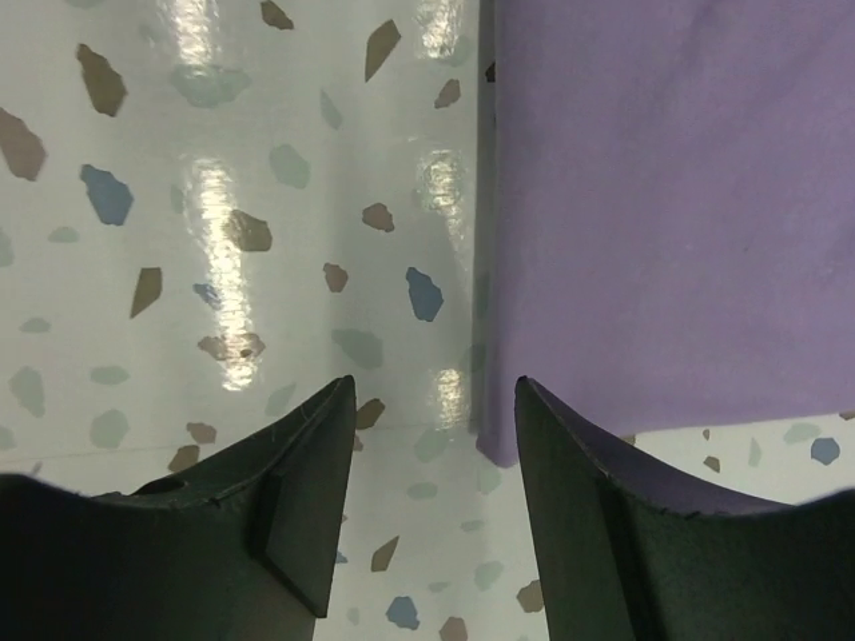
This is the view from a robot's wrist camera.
gripper pushed 1 in where it points... still short of the lavender cloth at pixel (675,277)? Answer: yes
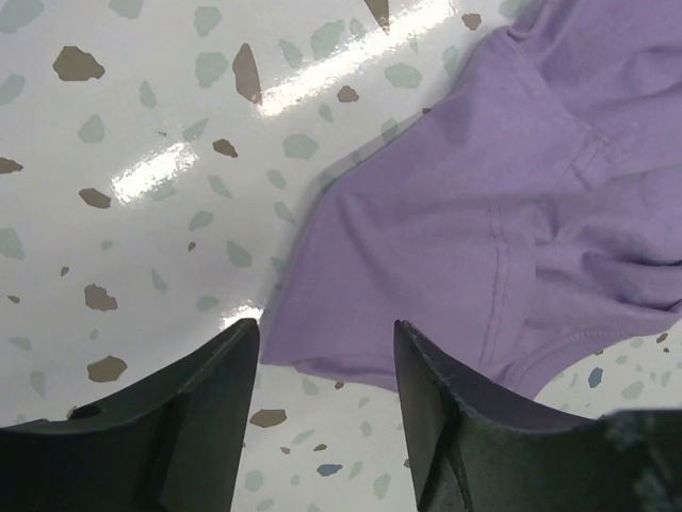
gripper pushed 2.6 in where it points... still short of the lavender cloth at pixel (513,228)? Answer: yes
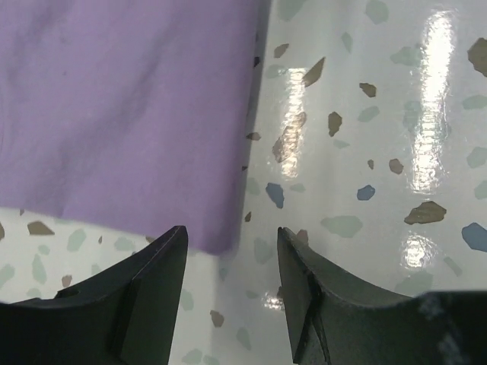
gripper pushed 2 in where it points... still short of the lavender cloth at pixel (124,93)? Answer: yes
